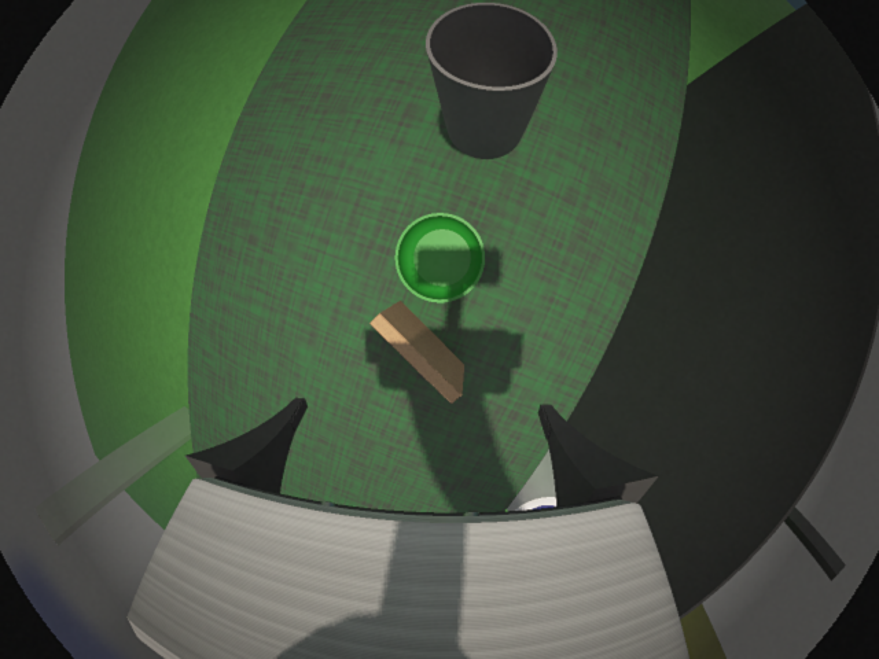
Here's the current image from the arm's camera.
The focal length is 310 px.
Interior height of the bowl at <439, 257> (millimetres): 25
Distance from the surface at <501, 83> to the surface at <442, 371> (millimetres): 271
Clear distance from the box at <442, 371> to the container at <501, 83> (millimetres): 161
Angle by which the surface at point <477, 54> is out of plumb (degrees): 1
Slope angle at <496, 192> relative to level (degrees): 0
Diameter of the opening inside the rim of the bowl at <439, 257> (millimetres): 76
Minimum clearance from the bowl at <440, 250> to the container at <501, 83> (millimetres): 66
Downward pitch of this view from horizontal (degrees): 75
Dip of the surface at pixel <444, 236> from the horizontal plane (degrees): 2
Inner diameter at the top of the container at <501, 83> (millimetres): 75
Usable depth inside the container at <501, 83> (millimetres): 134
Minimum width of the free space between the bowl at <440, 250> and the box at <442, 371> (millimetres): 20
